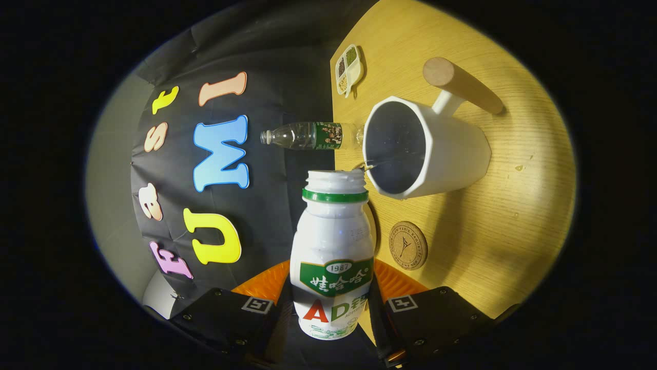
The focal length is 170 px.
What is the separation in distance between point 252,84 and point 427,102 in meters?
0.739

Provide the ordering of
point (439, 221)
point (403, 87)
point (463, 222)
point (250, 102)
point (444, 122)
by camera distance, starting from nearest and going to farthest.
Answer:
point (444, 122) < point (463, 222) < point (439, 221) < point (403, 87) < point (250, 102)

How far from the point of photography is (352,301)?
92mm

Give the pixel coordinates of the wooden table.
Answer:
(513, 216)

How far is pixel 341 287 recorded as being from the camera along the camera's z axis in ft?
0.285

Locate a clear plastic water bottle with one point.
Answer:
[308,135]

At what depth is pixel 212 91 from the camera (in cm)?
49.2

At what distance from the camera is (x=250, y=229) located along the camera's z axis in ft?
2.055

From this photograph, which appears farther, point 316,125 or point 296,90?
point 296,90

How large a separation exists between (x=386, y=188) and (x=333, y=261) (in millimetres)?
76

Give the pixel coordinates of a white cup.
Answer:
(426,148)

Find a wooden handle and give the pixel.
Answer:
[462, 85]

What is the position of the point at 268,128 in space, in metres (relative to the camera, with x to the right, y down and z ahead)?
(-0.260, -0.286, 0.593)

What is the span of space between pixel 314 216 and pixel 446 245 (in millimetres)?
174

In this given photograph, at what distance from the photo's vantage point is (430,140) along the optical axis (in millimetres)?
80

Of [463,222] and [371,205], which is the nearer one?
[463,222]

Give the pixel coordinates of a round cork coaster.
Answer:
(408, 245)

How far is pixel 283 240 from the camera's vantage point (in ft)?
2.170

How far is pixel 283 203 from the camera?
64.3 cm

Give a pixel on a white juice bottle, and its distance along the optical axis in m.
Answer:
(332,246), 0.087 m

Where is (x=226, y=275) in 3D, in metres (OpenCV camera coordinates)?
(-0.543, 0.483, 0.617)

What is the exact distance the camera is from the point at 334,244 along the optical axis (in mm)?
88

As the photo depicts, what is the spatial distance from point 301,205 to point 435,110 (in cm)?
61.9
